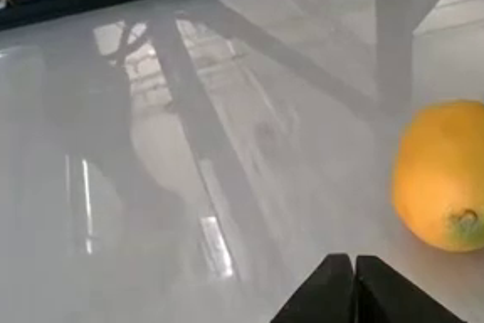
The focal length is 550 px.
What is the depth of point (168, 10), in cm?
48.1
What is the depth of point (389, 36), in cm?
40.4
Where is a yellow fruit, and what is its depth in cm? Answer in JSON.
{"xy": [459, 192], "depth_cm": 20.7}
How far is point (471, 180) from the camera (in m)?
0.205
